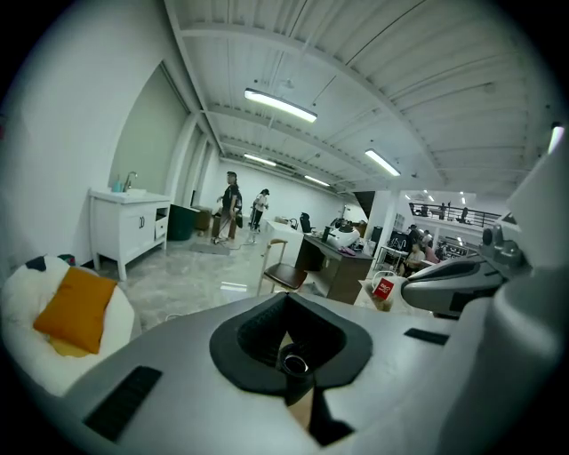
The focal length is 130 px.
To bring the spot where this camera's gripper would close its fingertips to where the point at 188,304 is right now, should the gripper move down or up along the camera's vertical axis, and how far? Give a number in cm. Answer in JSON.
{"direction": "down", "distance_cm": 63.8}

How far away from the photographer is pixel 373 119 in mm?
1641

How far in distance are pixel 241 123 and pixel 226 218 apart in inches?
93.86

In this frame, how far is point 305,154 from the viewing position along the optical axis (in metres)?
3.783

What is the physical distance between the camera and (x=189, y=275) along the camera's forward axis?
4.278ft

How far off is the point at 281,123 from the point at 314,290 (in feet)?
10.825

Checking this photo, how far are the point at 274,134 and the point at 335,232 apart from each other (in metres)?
3.041

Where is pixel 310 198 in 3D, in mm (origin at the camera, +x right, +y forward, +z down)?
(947, 4981, -1007)

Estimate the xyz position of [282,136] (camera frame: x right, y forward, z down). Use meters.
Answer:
(-0.089, 3.074, -2.280)

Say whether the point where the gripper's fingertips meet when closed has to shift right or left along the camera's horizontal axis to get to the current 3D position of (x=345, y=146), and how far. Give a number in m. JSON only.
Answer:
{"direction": "right", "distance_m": 1.412}

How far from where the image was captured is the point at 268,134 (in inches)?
121.81

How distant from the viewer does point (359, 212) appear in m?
5.249

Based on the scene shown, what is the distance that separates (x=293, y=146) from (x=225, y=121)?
1935 millimetres

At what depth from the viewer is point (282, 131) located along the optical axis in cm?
259.8

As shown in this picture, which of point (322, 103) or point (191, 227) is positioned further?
point (191, 227)

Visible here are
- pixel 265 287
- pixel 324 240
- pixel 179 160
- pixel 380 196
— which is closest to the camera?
pixel 324 240

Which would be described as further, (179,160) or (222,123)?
(222,123)

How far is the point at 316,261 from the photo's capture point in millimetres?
1881

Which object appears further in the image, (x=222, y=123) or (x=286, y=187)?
(x=286, y=187)

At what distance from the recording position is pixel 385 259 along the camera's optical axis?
11.574 ft

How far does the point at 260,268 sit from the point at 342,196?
14.533 ft

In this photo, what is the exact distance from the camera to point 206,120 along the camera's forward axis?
2.497 m

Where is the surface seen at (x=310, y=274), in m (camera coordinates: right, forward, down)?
(0.348, 1.789, 0.687)

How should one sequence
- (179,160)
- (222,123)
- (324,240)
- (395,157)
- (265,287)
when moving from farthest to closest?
(222,123) → (395,157) → (179,160) → (265,287) → (324,240)

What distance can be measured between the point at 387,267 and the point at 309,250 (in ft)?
9.766

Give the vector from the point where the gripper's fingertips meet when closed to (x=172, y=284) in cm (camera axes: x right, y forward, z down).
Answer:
(-113.9, 93.5, 54.8)

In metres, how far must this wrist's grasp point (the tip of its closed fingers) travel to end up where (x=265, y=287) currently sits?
1.640
